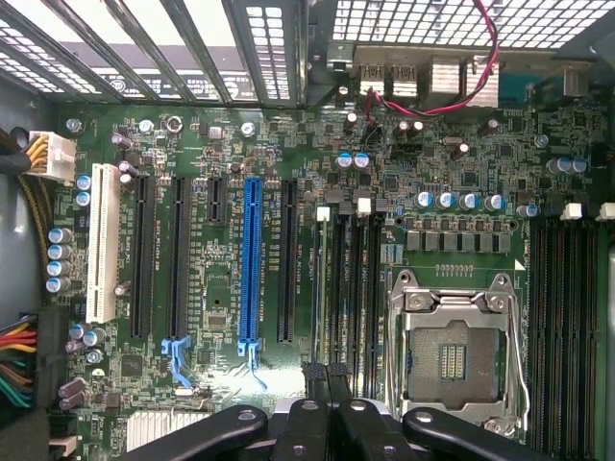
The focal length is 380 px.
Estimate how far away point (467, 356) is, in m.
0.213
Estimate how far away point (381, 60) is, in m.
0.196
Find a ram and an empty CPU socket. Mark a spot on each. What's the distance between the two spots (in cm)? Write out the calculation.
Ram: pixel (321, 288), depth ≈ 21.5 cm
Empty CPU socket: pixel (457, 356), depth ≈ 21.4 cm
Offset across the image ≈ 8.7 cm
Depth offset = 21.5 - 21.4 = 0.1 cm
Straight-line distance = sqrt(offset across the image^2 + depth offset^2) = sqrt(8.7^2 + 0.1^2) = 8.7 cm
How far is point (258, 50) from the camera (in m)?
0.153
